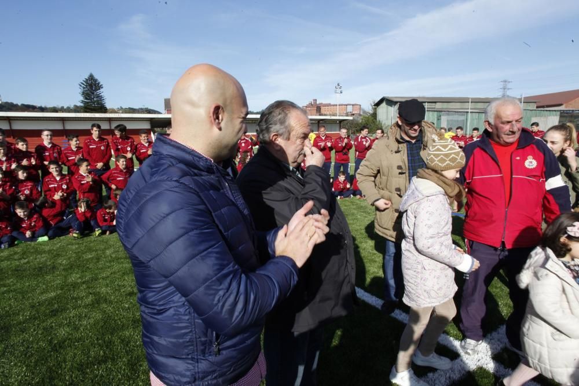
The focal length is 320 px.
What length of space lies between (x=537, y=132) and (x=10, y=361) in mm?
15089

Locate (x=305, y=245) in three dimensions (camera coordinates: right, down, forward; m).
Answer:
(0.06, 0.20, 1.24)

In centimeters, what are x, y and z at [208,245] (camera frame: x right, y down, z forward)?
(-25, 16, 99)

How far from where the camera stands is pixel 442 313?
2424 millimetres

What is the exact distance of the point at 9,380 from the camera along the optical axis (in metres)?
2.71

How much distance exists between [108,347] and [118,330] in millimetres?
273

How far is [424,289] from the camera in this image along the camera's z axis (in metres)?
2.32

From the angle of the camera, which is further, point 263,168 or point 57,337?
point 57,337

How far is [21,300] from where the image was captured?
410cm

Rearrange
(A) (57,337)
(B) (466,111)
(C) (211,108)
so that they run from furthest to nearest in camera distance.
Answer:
(B) (466,111) → (A) (57,337) → (C) (211,108)

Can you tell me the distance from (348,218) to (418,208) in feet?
17.9

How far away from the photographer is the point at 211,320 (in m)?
1.03

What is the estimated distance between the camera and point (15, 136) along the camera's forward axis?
26094mm

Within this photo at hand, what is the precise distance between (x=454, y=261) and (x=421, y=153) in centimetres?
132

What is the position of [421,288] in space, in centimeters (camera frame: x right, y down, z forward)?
(94, 69, 232)

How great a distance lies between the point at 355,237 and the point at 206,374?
5.16m

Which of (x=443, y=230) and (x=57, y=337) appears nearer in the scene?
(x=443, y=230)

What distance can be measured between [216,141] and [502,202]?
251 cm

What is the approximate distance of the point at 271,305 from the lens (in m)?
1.09

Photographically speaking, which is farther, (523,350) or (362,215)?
(362,215)

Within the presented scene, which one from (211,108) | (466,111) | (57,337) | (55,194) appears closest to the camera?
(211,108)

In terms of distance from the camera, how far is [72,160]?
9219mm

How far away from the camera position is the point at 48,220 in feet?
23.3
